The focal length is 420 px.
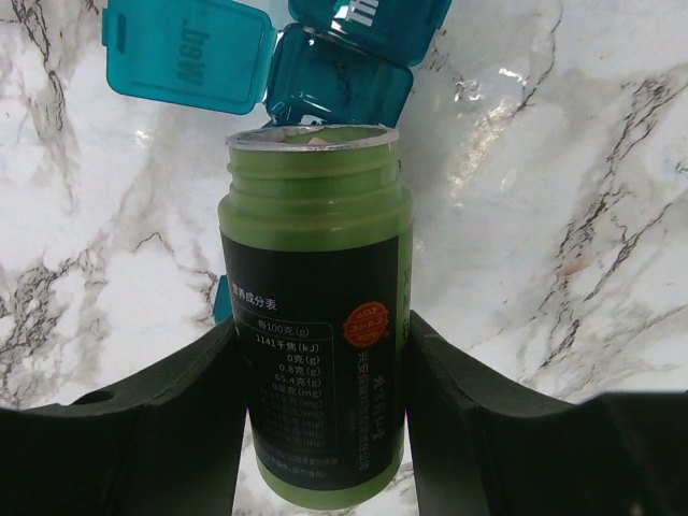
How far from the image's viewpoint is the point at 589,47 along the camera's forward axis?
12.7 centimetres

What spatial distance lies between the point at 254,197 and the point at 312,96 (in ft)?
0.146

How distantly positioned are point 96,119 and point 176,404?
0.128 m

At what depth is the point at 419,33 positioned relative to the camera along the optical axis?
4.31 inches

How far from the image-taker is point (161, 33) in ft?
0.331

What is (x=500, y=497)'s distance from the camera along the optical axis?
0.054 meters

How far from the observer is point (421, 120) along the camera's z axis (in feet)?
0.469

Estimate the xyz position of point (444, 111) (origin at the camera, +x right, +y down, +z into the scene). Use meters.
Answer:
(0.033, -0.051, 0.141)

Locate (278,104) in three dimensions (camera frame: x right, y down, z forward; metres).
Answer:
(-0.020, -0.046, 0.123)

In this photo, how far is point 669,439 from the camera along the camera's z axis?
0.032 metres

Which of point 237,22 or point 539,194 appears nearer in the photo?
point 237,22

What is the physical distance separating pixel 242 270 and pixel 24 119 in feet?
0.406

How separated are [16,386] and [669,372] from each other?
1.125ft

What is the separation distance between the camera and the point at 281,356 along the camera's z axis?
10.3 centimetres

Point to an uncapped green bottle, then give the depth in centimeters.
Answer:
[312, 312], 9.7 centimeters

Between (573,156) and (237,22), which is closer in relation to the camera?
(237,22)

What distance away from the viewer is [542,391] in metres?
0.205

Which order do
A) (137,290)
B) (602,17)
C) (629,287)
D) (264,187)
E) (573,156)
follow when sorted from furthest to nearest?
(137,290) → (629,287) → (573,156) → (602,17) → (264,187)
